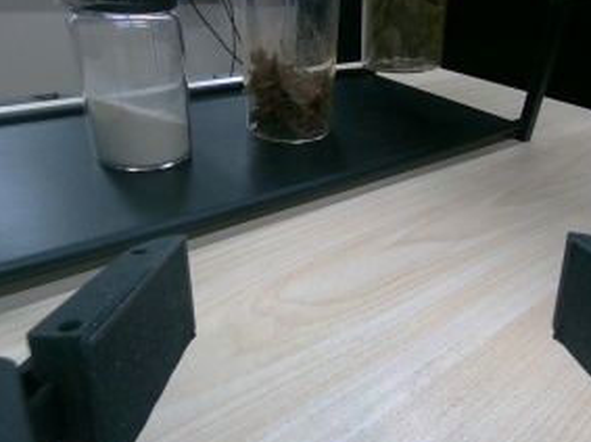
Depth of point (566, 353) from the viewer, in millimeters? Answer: 167 millimeters.
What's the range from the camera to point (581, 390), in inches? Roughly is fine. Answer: 6 inches.
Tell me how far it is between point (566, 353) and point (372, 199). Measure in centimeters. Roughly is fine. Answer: 14 centimeters.
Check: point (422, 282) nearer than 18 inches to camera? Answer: Yep.
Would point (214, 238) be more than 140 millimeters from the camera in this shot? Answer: Yep.
